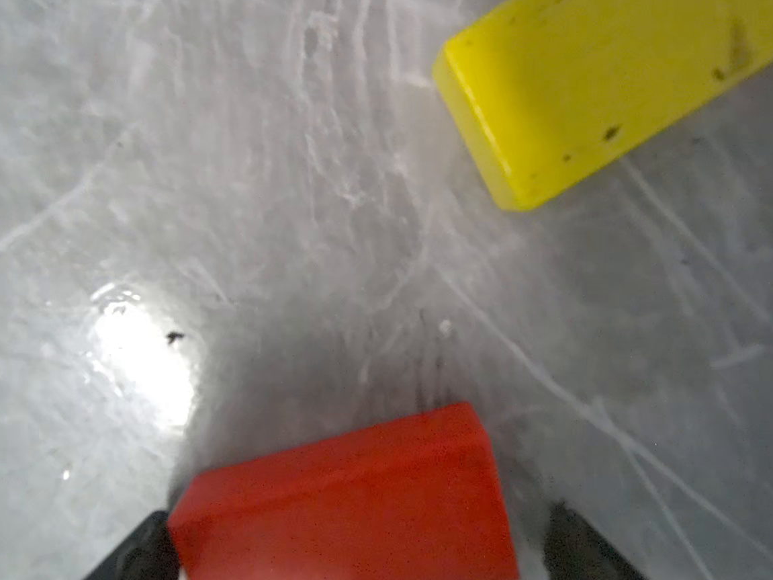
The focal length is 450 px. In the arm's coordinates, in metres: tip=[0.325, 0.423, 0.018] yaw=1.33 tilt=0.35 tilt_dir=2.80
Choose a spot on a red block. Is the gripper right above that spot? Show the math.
Red block: pixel (353, 529)
Going straight down, the gripper lands at: (345, 539)
Offset right in the picture ≈ 0.001 m
Offset up in the picture ≈ 0.010 m
Picture right, in the arm's axes = (cos(yaw), sin(yaw)) = (cos(1.33), sin(1.33)) = (0.238, 0.971)
Picture up, in the arm's axes = (-sin(yaw), cos(yaw)) = (-0.971, 0.238)
Move = offset right * picture right + offset up * picture up = 0.001 * (0.238, 0.971) + 0.010 * (-0.971, 0.238) = (-0.009, 0.003) m
Goal = tip + move = (0.325, 0.423) + (-0.009, 0.003) = (0.316, 0.426) m
Length of the move = sqrt((-0.009)^2 + 0.003^2) = 0.009 m
Lined up (within 0.02 m)? 0.009 < 0.02, so yes
